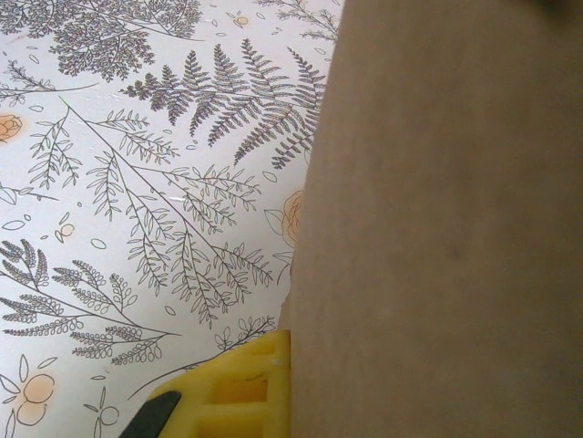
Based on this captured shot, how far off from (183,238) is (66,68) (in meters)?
0.133

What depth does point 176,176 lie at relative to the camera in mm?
186

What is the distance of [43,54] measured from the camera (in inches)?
8.25

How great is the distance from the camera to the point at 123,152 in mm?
188

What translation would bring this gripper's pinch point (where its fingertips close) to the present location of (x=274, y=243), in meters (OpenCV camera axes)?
(-0.012, -0.023, 0.083)

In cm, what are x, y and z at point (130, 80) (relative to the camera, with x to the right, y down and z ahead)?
(-9.8, -8.3, 21.0)

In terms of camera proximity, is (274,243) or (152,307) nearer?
(152,307)

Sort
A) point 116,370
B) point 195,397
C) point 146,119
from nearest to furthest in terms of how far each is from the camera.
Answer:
point 195,397 < point 116,370 < point 146,119

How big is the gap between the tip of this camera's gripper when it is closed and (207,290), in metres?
0.080

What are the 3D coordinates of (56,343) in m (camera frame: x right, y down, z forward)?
(-0.098, 0.051, 0.144)

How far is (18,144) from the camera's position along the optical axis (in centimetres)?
18.2

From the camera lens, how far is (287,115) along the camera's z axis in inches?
8.43

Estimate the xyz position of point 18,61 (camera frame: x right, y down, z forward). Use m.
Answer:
(-0.161, -0.092, 0.205)

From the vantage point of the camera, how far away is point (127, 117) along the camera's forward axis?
0.198 meters

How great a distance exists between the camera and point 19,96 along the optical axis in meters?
0.195

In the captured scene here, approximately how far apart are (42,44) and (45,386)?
195 millimetres

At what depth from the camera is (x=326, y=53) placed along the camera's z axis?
244mm

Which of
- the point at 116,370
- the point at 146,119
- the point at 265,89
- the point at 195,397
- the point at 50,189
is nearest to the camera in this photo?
the point at 195,397

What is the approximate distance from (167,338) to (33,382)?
51 millimetres

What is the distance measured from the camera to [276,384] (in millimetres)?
71

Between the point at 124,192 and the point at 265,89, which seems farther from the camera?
the point at 265,89

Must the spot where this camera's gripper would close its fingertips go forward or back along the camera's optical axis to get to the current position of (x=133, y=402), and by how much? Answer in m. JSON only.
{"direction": "back", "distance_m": 0.033}

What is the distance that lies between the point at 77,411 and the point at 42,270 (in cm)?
6.2

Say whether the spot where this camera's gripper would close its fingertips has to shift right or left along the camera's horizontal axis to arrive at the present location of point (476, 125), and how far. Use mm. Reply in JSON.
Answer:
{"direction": "right", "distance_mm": 23}

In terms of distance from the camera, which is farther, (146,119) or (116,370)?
(146,119)

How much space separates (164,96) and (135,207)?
0.074 meters

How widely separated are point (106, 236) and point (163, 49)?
0.130 metres
